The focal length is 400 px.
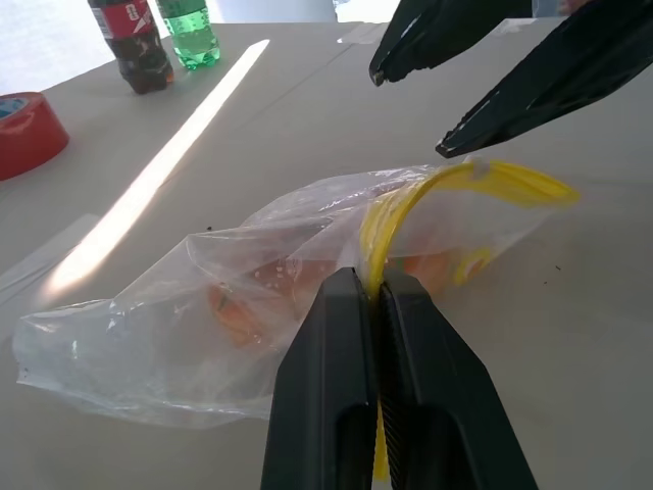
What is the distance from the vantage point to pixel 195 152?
40.0 centimetres

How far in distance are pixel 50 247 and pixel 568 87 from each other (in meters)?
0.363

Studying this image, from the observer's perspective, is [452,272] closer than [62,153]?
Yes

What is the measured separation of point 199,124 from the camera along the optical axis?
0.450 m

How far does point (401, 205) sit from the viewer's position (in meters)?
0.095

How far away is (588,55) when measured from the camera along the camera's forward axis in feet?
0.303

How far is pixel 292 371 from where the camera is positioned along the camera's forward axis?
6.5 centimetres

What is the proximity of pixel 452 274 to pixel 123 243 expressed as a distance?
9.64 inches

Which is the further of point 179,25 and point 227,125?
point 179,25

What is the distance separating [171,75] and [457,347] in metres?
0.622

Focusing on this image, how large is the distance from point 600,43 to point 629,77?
0.044ft

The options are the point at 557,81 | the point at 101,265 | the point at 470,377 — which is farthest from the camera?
the point at 101,265

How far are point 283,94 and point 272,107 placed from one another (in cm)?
3.5

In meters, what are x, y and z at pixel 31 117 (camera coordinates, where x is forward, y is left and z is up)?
(0.434, 0.318, 0.141)

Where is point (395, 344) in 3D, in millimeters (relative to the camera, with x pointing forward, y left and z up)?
(68, -12, -16)

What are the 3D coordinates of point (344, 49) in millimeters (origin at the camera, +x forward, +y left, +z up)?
(560, -27, 277)

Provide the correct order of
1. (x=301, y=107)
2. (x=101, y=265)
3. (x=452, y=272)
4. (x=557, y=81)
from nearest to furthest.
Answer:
(x=557, y=81) → (x=452, y=272) → (x=101, y=265) → (x=301, y=107)

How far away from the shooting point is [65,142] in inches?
18.66

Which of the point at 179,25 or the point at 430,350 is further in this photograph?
the point at 179,25

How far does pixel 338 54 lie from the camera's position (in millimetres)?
545

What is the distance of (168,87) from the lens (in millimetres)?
572

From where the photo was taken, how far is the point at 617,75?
95mm

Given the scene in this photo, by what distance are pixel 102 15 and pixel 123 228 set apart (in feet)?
1.070
